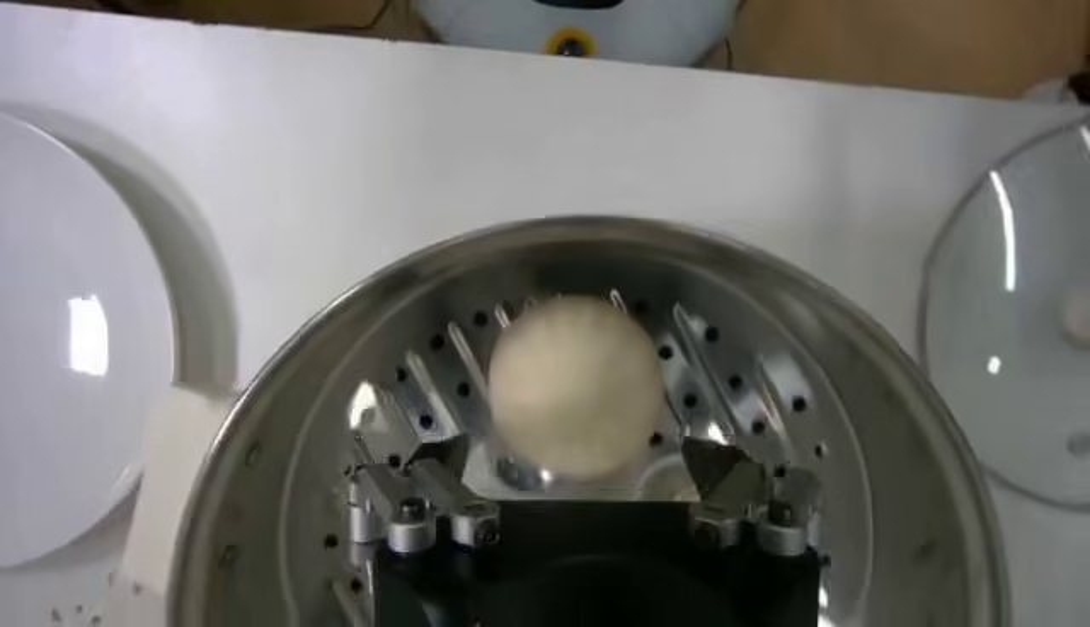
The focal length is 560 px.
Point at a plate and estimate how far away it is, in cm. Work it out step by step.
Pixel: (86, 299)
Opposite edges: (86, 164), (86, 530)
Span in the image = 530 − 164 = 366 px
True span ≈ 25.2 cm
Distance from the camera = focal length × true span / span in the image = 560 × 25.2 / 366 = 38.6 cm
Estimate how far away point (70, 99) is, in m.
0.391
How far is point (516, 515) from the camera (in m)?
0.159
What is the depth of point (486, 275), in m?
0.257
